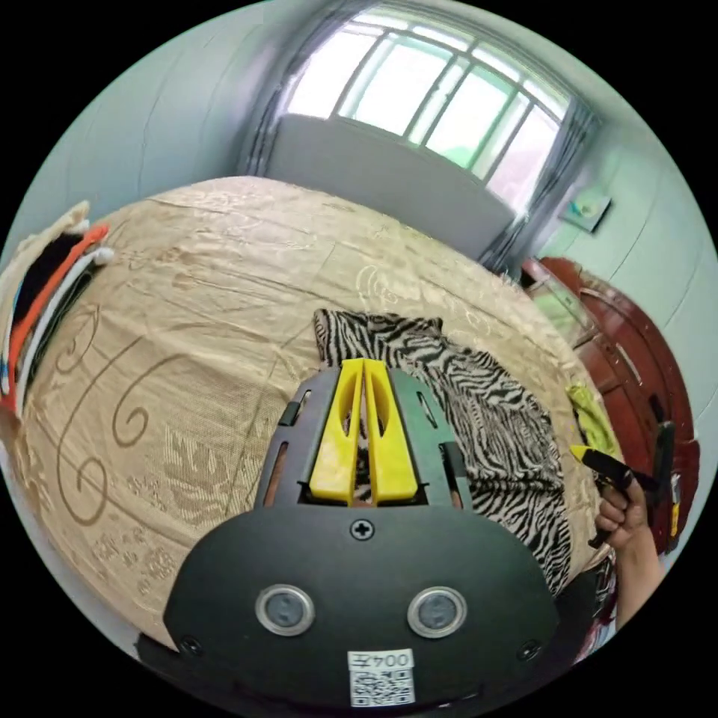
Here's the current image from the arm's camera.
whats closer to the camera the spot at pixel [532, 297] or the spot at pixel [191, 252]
spot at pixel [191, 252]
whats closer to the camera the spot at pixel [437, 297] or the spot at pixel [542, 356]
spot at pixel [437, 297]
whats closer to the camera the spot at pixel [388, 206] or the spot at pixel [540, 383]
spot at pixel [540, 383]
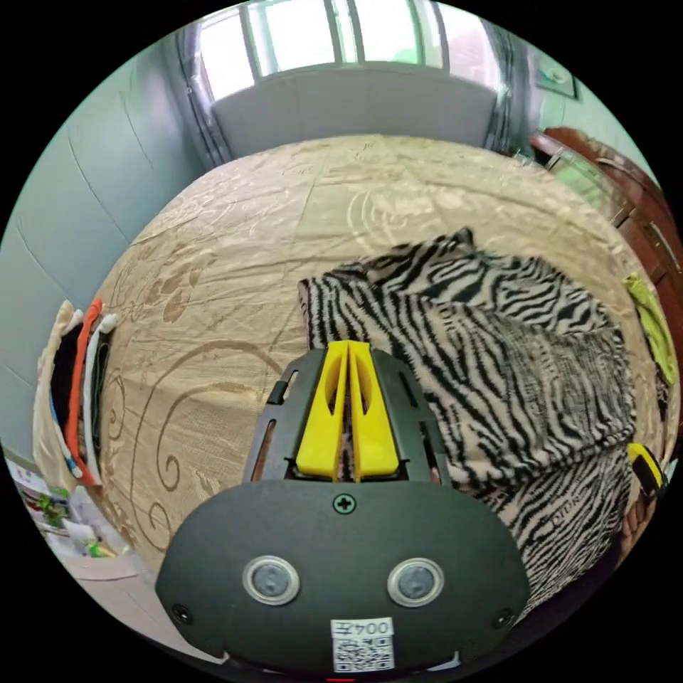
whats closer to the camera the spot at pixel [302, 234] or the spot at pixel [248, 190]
spot at pixel [302, 234]
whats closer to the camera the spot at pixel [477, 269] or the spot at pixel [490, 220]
spot at pixel [477, 269]
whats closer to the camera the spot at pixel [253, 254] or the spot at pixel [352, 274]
spot at pixel [352, 274]
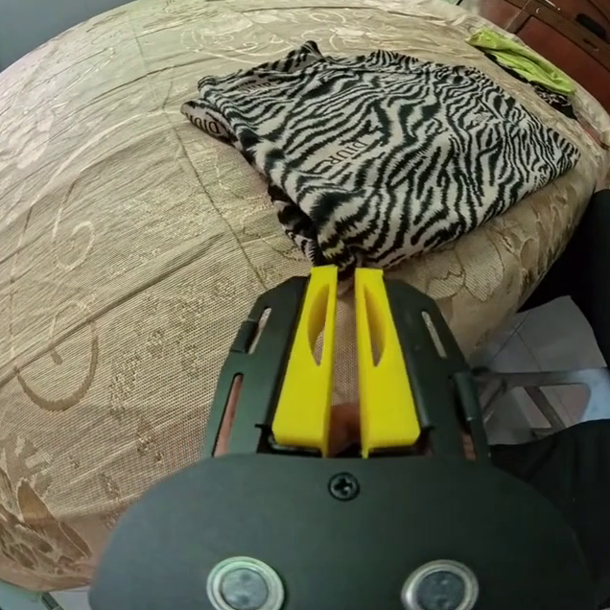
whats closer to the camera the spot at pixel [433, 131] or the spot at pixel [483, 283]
spot at pixel [483, 283]
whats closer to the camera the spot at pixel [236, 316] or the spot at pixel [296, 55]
spot at pixel [236, 316]
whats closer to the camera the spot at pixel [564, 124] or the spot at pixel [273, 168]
spot at pixel [273, 168]
